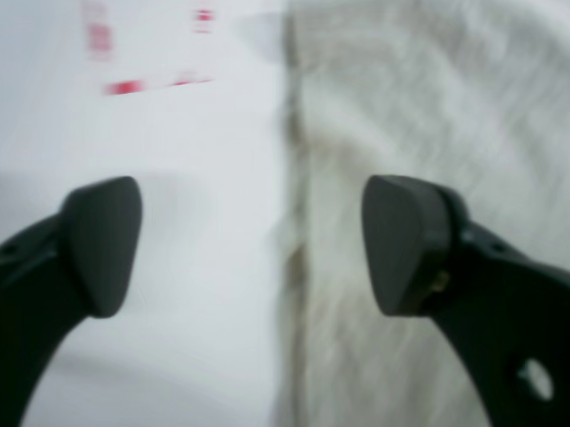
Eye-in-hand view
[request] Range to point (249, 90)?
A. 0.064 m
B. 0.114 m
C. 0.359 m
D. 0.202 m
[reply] D
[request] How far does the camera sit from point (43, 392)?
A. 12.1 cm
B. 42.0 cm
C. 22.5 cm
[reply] C
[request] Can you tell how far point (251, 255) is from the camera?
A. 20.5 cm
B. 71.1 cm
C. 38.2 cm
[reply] A
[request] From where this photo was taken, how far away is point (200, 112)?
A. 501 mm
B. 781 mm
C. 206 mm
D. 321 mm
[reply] C
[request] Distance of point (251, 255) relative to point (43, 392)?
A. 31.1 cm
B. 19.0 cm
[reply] B
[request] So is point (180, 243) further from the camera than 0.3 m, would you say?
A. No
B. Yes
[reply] A
